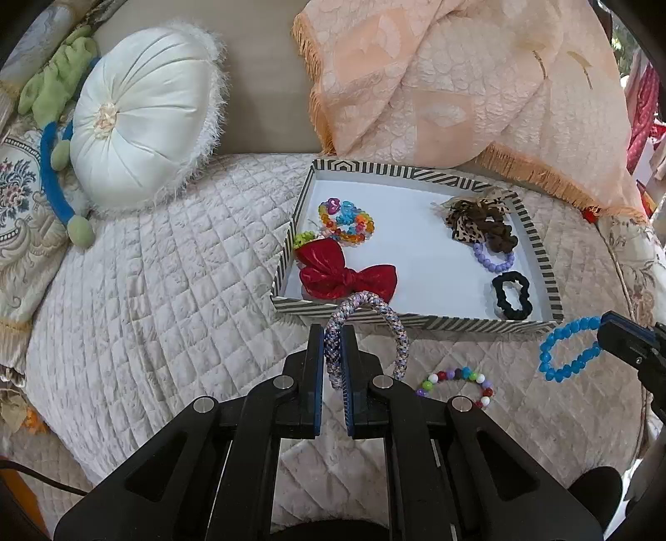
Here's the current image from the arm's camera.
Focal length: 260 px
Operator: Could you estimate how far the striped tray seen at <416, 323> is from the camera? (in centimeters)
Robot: Estimated at 22.7 cm.
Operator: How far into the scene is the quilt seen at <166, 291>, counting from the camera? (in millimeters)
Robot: 272 mm, roughly.
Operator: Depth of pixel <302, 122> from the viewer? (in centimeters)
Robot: Roughly 41.6 cm from the viewpoint.
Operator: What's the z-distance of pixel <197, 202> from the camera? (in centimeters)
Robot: The depth is 36.3 cm.
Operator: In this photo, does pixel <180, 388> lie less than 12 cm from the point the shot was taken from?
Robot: no
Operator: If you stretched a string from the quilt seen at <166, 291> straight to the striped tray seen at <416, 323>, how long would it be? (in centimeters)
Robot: It's about 28.7 cm.
